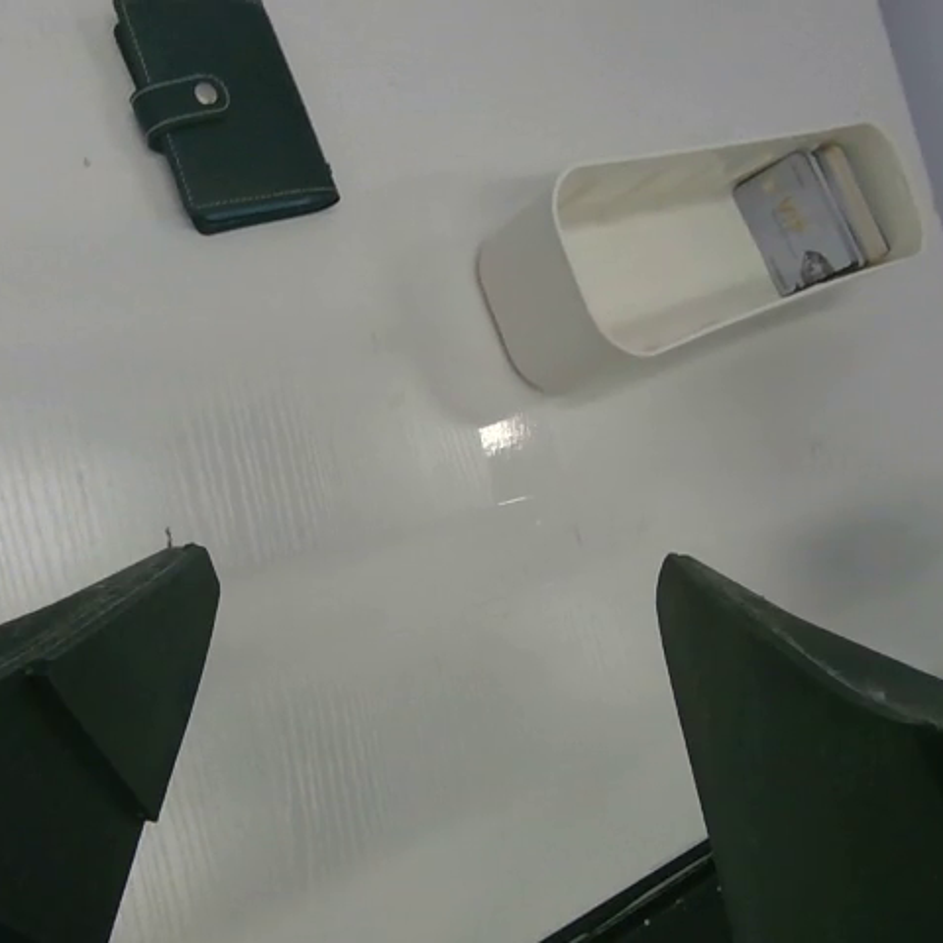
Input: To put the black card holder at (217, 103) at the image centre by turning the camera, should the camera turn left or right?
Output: left
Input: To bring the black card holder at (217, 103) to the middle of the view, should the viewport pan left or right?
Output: left
